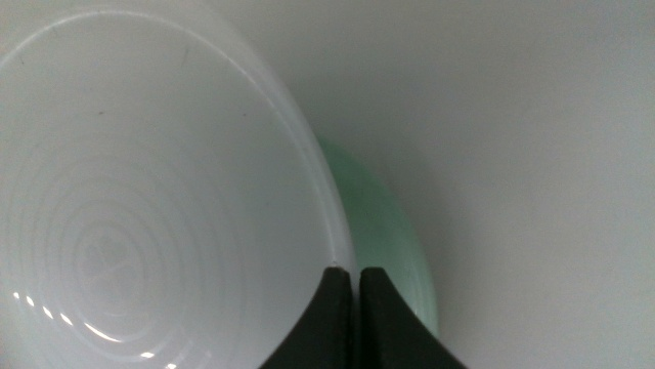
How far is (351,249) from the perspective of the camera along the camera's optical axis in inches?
6.39

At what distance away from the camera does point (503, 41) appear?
0.21 m

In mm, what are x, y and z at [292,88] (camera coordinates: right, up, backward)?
(-14, 49, -231)

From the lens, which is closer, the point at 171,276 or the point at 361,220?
the point at 171,276

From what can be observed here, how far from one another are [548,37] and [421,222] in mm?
97

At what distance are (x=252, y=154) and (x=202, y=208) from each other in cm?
2.4

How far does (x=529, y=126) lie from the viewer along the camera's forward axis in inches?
7.88

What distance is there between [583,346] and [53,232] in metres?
0.20

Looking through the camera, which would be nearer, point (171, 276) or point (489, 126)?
point (171, 276)

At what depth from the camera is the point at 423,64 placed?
0.703 feet

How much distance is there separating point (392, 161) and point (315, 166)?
6.5cm

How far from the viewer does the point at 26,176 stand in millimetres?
150

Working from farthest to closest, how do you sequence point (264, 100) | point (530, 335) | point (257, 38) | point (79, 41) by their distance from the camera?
1. point (257, 38)
2. point (530, 335)
3. point (264, 100)
4. point (79, 41)

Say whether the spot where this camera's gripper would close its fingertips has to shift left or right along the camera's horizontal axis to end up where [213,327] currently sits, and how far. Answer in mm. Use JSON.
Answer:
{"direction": "left", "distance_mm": 40}

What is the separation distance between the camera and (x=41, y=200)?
5.97 inches

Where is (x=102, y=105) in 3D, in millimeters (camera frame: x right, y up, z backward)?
(-67, 25, -142)

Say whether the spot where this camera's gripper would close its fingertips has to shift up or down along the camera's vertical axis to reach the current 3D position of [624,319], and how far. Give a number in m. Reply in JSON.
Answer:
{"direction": "down", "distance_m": 0.021}

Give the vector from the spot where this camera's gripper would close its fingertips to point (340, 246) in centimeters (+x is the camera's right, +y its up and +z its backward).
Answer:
(-0.1, 1.3, -3.3)

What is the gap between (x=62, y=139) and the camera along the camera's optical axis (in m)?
0.15

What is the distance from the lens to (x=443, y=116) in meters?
0.21

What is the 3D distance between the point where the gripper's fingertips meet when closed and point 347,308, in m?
0.02

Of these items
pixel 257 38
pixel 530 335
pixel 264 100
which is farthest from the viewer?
pixel 257 38

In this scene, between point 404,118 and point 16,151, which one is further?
point 404,118

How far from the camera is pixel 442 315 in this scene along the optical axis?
20.2cm

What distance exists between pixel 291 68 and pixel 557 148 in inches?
5.03

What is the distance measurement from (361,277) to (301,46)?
15.2 cm

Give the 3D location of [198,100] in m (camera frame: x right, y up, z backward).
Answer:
(-0.035, 0.025, -0.133)
